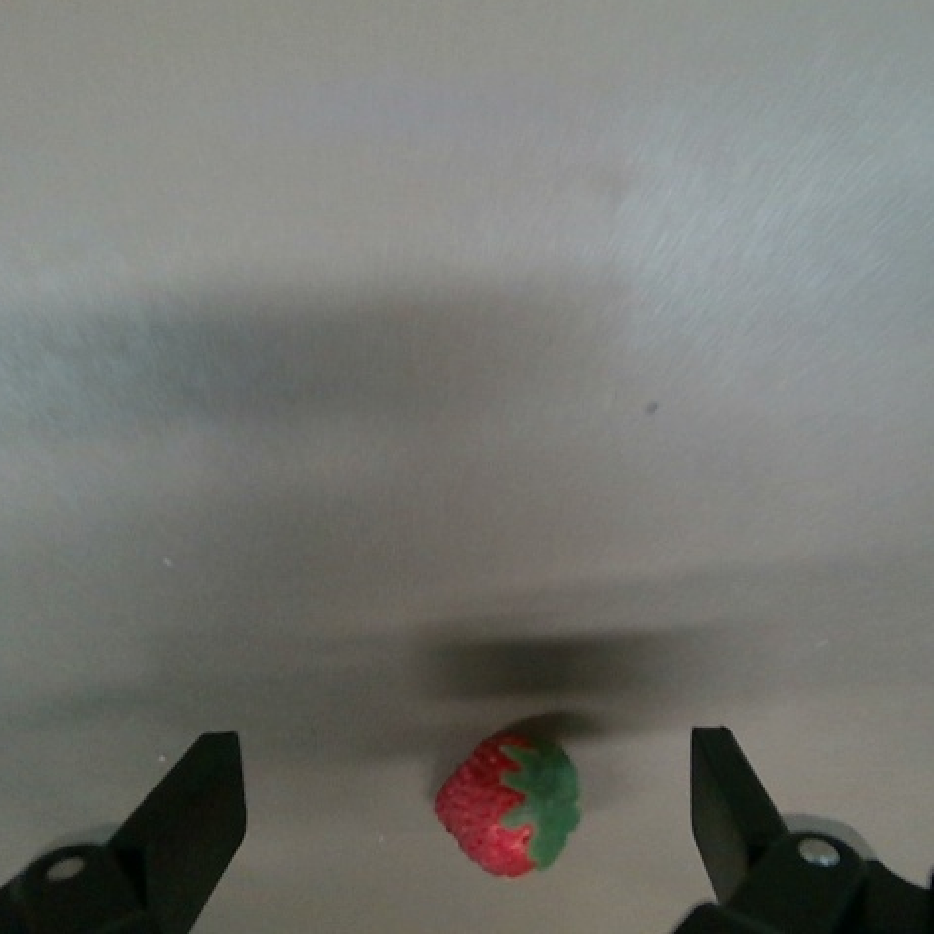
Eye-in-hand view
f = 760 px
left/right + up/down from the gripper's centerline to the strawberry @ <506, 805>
right 0.008 m, down 0.022 m
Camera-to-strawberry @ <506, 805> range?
0.178 m
